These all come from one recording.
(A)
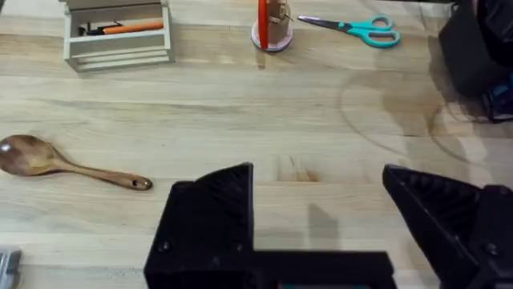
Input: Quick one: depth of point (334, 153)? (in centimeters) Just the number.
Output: 52.0
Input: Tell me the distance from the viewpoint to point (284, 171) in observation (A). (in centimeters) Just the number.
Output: 50.5
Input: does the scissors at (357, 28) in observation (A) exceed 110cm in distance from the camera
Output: no
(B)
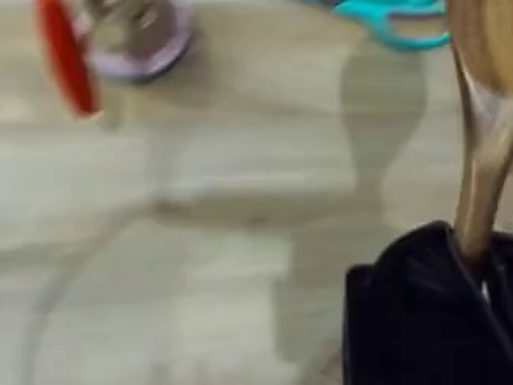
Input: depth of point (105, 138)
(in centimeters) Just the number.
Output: 45.5
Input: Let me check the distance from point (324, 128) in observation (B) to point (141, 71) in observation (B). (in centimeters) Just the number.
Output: 14.7
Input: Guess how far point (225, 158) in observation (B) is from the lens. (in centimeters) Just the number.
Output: 45.6
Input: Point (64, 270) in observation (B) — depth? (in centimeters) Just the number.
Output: 43.7
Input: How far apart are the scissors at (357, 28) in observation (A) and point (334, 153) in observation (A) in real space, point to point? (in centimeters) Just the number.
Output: 27.2
